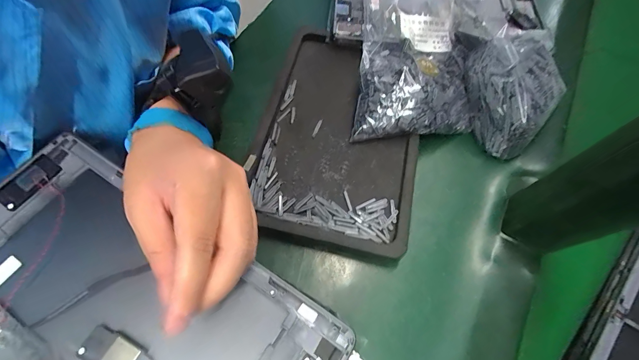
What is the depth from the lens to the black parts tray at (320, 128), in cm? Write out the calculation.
Edge pixels: (325, 31), (326, 243)
Physical size across the line of sight: about 21.1 cm
Size in pixels = sqrt((326 - 325)^2 + (243 - 31)^2) = 212 px
Focal length: about 320 px
Depth = focal length * physical size / size in pixels = 320 * 21.1 / 212 = 31.8 cm
